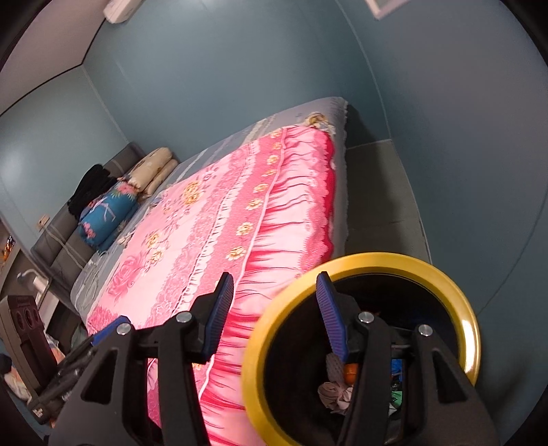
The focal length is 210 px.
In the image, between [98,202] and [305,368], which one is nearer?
[305,368]

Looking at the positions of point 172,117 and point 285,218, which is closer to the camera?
point 285,218

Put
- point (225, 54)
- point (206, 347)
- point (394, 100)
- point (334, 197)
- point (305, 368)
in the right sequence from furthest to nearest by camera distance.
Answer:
point (225, 54) → point (394, 100) → point (334, 197) → point (305, 368) → point (206, 347)

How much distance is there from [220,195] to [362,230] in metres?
0.669

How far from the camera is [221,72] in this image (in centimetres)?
134.7

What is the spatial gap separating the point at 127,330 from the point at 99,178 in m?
2.012

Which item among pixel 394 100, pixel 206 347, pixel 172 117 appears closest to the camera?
pixel 206 347

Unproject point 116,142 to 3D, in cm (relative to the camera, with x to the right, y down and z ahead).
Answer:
(-201.1, -101.7, 196.4)

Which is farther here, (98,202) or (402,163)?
(98,202)

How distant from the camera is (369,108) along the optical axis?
127.5 centimetres

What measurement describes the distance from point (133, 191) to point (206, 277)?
1.576 metres

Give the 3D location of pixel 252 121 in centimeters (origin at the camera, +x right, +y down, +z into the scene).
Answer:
(-19.7, -85.5, 163.9)

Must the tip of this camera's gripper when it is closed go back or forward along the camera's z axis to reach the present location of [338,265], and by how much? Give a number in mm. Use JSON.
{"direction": "forward", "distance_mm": 132}

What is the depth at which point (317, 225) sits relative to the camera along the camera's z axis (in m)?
0.459

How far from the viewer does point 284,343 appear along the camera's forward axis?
0.251 metres

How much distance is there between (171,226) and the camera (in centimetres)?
83.5

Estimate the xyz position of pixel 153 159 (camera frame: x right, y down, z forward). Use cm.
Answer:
(-123.4, -64.8, 181.4)

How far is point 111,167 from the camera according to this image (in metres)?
1.818

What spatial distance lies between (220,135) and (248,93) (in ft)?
1.667

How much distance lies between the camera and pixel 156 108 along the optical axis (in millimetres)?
1694

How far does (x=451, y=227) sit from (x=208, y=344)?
609mm

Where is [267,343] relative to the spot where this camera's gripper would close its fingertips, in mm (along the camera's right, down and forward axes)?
(-11, 116, 106)

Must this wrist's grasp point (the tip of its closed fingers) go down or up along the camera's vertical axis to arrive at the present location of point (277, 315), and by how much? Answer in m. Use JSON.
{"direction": "down", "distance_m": 0.082}

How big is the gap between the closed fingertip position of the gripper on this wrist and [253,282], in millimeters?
288

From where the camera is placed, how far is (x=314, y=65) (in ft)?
3.810

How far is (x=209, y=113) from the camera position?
165.1cm

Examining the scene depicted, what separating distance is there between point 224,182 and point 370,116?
121.0cm
